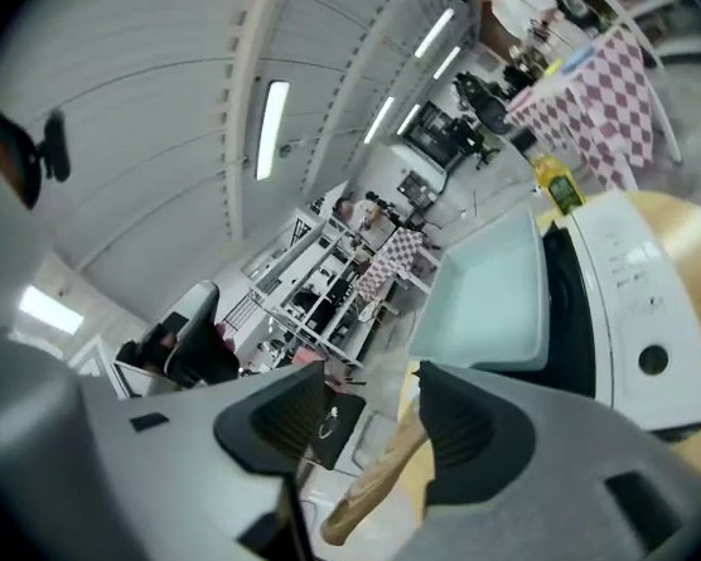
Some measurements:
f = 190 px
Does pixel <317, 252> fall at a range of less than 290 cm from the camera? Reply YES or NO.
NO
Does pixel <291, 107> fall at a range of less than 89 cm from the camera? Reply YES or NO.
NO
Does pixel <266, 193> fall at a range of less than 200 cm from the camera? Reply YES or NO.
NO
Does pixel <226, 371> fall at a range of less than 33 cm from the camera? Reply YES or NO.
YES
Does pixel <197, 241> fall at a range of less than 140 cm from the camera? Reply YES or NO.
NO
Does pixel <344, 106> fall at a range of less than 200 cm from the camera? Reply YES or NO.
NO
